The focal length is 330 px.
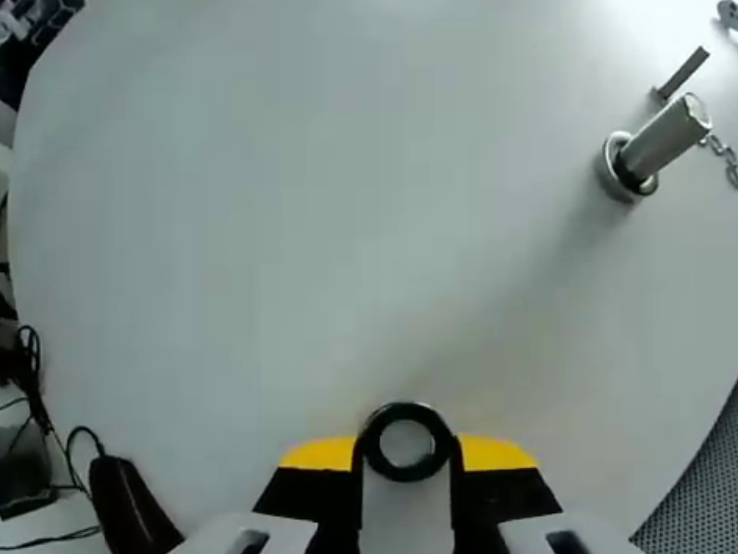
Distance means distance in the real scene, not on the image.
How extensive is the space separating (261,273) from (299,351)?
3.8 centimetres

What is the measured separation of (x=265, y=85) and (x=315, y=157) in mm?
66

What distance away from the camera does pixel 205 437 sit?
0.435ft

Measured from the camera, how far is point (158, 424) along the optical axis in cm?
13.7

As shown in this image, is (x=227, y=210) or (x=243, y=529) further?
(x=227, y=210)

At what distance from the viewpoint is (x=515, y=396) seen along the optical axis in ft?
0.395

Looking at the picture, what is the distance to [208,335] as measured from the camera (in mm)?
140

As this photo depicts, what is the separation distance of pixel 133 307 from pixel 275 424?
0.339ft

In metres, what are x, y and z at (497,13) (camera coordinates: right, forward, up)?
(0.079, 0.155, 0.177)

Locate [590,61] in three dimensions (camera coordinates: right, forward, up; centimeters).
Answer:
(13.6, 14.3, 14.1)

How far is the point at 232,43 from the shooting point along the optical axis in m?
0.175

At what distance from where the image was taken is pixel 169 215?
15.5cm

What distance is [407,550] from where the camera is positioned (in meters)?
0.113

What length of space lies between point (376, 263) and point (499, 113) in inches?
3.85

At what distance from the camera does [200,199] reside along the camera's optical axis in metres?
0.153

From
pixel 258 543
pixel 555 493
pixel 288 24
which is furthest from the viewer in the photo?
pixel 288 24

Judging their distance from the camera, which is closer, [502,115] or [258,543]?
[258,543]

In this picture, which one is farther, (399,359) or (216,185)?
(216,185)

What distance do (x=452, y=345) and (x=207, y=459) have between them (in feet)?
0.426

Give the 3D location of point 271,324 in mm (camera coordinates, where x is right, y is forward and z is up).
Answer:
(-42, 137, -20)

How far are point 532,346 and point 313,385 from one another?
9.3 centimetres

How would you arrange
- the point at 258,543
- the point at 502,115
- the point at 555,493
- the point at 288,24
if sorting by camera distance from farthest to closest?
the point at 288,24, the point at 502,115, the point at 555,493, the point at 258,543

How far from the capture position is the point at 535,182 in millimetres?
134
